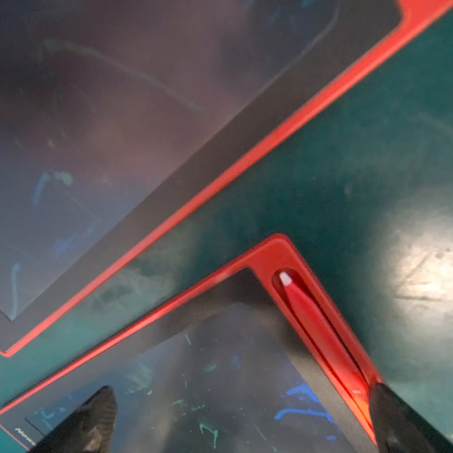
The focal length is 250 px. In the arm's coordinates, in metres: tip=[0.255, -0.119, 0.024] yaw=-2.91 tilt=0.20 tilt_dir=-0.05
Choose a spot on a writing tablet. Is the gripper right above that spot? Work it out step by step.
Writing tablet: at (220, 376)
Going straight down, the gripper lands at: (247, 367)
Error right in the image ≈ -0.012 m
Error up in the image ≈ -0.007 m
Image right, in the arm's axes = (cos(yaw), sin(yaw)) = (cos(-2.91), sin(-2.91)) = (-0.973, -0.230)
Image up, in the arm's axes = (-sin(yaw), cos(yaw)) = (0.230, -0.973)
Move = error right × image right + error up × image up = -0.012 × (-0.973, -0.230) + (-0.007) × (0.230, -0.973) = (0.010, 0.010) m
Target = tip + move = (0.255, -0.119) + (0.010, 0.010) = (0.265, -0.109) m
Length of the move = √(0.010² + 0.010²) = 0.014 m
Lined up (within 0.02 m)? 0.014 < 0.02, so yes
